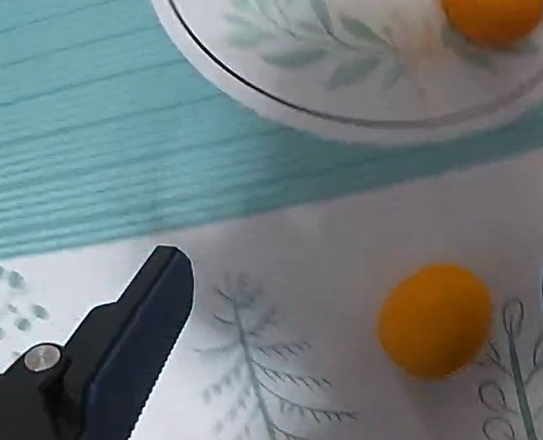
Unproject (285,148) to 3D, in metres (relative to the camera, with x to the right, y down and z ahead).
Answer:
(0.005, -0.024, 0.174)

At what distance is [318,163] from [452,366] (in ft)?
0.26

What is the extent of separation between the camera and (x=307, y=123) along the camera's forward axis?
175mm

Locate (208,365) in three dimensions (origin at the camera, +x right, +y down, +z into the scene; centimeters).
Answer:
(-2.2, 4.9, 16.8)

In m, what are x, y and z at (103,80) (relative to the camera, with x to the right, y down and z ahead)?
(-0.065, -0.049, 0.182)

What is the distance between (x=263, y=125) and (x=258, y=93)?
0.47 inches

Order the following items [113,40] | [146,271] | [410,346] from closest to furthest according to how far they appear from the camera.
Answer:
[146,271]
[410,346]
[113,40]

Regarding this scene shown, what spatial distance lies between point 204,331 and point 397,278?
66 mm

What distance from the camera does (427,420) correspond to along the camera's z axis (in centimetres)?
16.0

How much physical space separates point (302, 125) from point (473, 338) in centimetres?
9.0

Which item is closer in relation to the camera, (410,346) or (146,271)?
(146,271)

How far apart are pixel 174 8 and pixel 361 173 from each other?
95mm

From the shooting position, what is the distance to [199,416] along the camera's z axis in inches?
6.52

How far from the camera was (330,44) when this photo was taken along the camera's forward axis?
17.8 cm

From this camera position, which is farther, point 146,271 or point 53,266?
point 53,266

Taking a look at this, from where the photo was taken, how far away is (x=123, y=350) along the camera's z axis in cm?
8.9

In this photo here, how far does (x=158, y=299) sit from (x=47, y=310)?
91 millimetres

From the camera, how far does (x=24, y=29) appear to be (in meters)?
0.19

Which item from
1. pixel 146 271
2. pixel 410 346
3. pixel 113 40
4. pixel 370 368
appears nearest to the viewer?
pixel 146 271

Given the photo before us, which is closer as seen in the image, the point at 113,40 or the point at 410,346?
the point at 410,346

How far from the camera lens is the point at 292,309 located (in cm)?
16.8

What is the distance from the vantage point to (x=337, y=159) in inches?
6.79

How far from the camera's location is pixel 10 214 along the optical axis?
0.587ft
